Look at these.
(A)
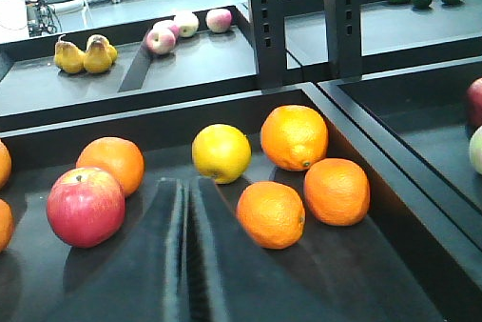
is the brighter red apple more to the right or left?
left
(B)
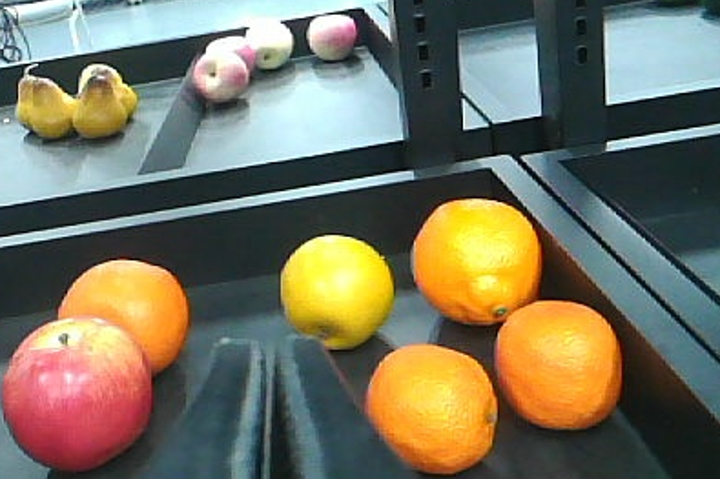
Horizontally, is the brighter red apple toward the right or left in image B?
left
